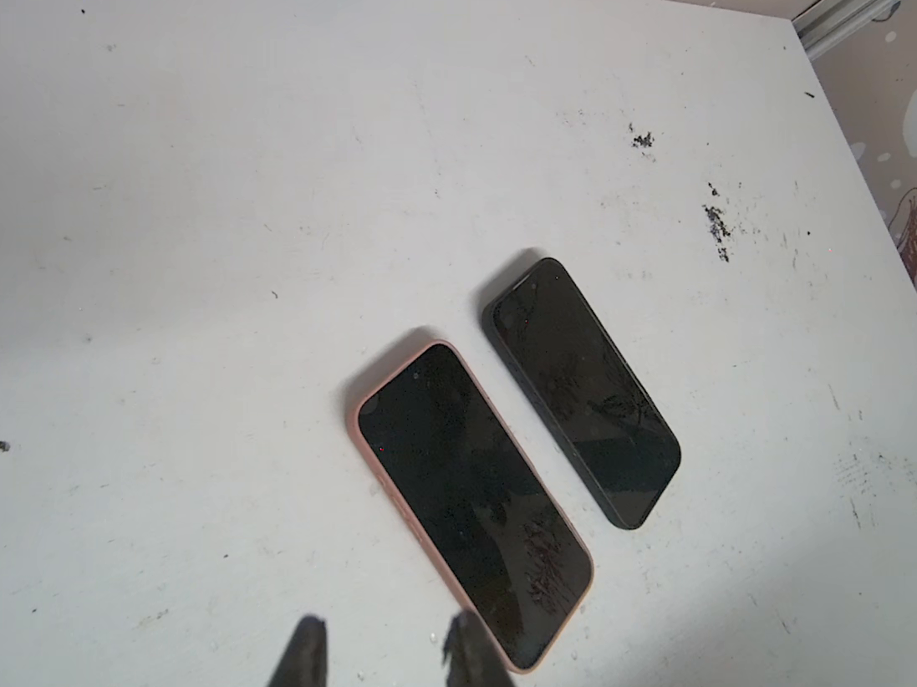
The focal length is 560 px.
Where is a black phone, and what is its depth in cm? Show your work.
Pixel: (588, 396)
Endpoints: (514, 283), (656, 501)
Apparent size = sqrt((656 - 514)^2 + (501 - 283)^2) = 260 px
True size ≈ 15.0 cm
Depth = focal length * true size / apparent size = 560 * 15.0 / 260 = 32.3 cm
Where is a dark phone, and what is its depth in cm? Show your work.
Pixel: (460, 476)
Endpoints: (392, 377), (559, 630)
Apparent size = sqrt((559 - 392)^2 + (630 - 377)^2) = 303 px
True size ≈ 14.6 cm
Depth = focal length * true size / apparent size = 560 * 14.6 / 303 = 27.0 cm
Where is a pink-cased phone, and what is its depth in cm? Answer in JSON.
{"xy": [354, 414], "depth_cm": 27.3}
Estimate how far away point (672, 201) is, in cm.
44.6
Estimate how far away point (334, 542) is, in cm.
26.0
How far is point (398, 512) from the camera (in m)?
0.277
